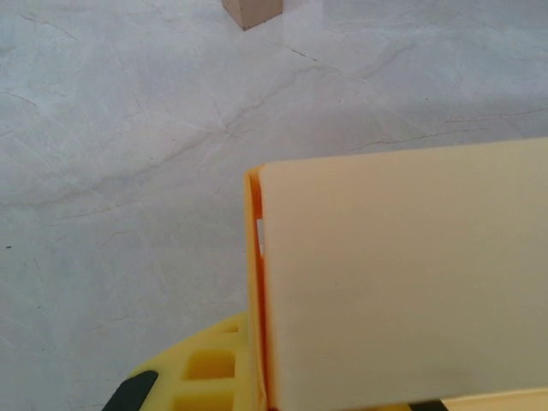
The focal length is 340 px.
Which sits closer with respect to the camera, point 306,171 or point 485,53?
point 306,171

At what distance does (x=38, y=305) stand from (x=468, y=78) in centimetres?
25.4

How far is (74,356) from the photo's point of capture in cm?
14.8

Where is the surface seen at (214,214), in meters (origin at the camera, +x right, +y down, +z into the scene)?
(-0.027, 0.004, 0.168)

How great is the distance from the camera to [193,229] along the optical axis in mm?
166

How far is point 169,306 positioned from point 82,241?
0.057 m

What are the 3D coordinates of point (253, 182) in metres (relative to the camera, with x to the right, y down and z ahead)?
(-0.004, -0.006, 0.082)

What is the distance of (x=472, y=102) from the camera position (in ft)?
0.599

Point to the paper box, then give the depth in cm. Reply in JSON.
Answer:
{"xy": [402, 274], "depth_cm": 6.4}

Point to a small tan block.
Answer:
(253,11)

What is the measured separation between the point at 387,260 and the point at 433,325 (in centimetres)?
1.4

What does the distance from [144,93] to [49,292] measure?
0.119 m

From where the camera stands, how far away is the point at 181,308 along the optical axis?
0.501ft

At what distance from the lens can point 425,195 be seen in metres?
0.073

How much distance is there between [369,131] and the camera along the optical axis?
180mm

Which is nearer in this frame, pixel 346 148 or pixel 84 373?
pixel 84 373

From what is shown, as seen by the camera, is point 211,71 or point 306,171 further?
point 211,71

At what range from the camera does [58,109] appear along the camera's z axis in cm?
19.9

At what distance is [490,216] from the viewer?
0.070 m
